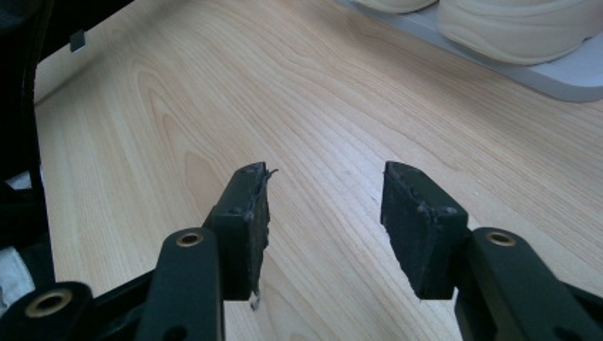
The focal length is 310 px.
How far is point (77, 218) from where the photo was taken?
0.25 meters

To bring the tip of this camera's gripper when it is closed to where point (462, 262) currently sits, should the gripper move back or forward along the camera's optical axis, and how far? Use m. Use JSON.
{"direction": "back", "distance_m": 0.039}

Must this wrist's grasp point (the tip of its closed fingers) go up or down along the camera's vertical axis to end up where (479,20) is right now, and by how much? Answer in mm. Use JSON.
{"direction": "up", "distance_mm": 94}

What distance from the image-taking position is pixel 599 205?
0.494 ft

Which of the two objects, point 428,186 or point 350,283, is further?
point 350,283

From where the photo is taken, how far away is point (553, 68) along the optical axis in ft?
0.59

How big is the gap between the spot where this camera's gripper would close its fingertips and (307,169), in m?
0.10

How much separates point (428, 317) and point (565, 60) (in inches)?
6.71

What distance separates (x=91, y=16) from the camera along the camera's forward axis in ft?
1.45

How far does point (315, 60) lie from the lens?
0.26 meters

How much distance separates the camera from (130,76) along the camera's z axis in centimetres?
33.1

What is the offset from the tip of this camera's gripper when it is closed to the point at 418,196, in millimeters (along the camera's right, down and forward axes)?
(22, -2, -32)

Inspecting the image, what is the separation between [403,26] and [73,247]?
0.31m

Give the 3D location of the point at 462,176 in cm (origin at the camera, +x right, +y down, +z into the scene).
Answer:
(9.3, 0.3, 17.6)

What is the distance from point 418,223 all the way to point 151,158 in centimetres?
23.6

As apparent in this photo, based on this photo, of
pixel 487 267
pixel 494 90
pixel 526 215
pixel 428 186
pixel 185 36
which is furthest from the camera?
pixel 185 36

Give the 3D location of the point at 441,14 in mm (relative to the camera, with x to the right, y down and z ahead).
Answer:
(92, -102, 199)

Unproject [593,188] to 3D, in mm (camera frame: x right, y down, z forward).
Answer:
(148, 9, 155)

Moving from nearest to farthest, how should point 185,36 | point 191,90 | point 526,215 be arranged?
point 526,215 → point 191,90 → point 185,36

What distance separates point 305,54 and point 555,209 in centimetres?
20.8

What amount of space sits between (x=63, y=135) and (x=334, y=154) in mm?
284

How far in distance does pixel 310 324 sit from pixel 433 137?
5.23 inches

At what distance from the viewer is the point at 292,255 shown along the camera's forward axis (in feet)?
0.59

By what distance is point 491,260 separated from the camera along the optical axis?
2.45 inches

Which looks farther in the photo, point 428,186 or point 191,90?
point 191,90

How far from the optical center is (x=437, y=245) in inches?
2.90

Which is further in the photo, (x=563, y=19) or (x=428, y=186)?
(x=563, y=19)
